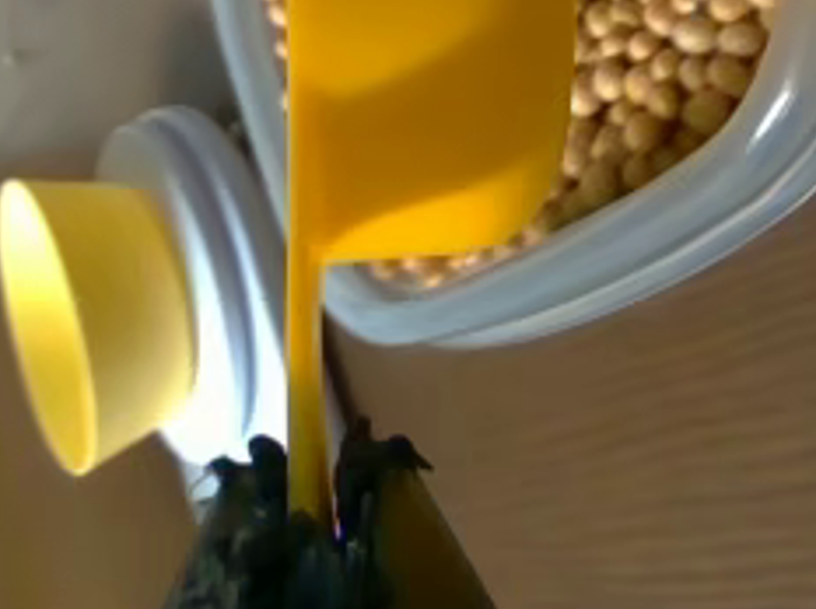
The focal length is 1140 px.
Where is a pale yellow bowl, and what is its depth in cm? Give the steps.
Location: (82, 239)
Edges: (75, 185), (122, 446)
Size in pixels = sqrt((122 - 75)^2 + (446 - 185)^2) = 265 px
Real size ≈ 9.9 cm
Depth = focal length * real size / size in pixels = 1140 * 9.9 / 265 = 42.6 cm
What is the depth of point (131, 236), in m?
0.426
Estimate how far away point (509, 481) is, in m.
0.324
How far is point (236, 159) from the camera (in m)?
0.431
